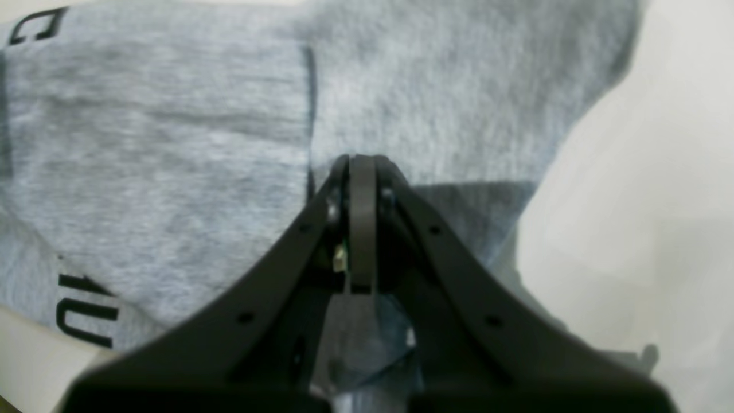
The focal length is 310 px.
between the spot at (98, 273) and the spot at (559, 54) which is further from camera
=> The spot at (98, 273) is further away.
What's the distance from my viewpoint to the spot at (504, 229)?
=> The spot at (504, 229) sits about 0.115 m away.
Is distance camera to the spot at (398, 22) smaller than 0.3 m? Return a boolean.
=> True
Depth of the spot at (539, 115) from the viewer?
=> The depth is 0.103 m.
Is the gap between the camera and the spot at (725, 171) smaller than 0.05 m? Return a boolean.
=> False
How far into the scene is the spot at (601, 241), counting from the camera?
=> The camera is 0.117 m from the spot at (601, 241).
